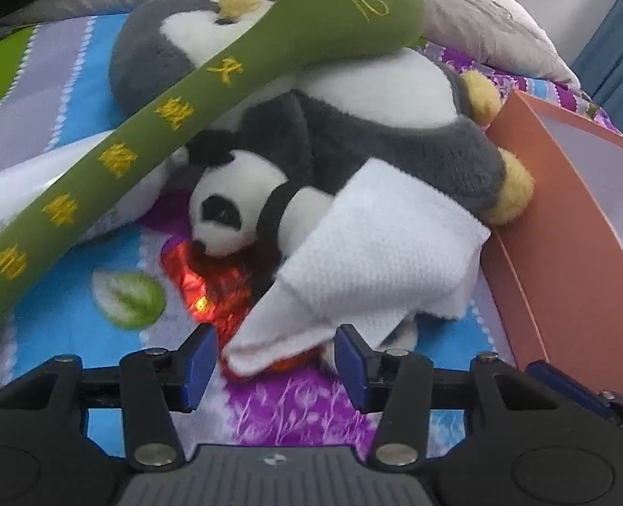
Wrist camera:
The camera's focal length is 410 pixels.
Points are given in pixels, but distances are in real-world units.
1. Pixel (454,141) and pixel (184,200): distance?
18.0 cm.
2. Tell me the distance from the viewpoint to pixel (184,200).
26.0 cm.
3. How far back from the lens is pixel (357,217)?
21.1 cm.
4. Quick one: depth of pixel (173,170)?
24.3 cm.
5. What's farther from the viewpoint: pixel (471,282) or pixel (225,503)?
Pixel (471,282).
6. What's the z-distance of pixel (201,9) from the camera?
23.7 cm.
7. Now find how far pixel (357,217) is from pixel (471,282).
9.8 cm.
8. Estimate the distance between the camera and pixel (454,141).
24.4 cm.
